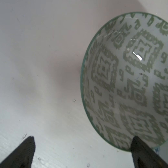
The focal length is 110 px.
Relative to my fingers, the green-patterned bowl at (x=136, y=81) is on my right.
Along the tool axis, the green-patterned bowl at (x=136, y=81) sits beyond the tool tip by 7.1 cm.
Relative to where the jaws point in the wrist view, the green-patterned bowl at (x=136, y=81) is 1.7 cm up.
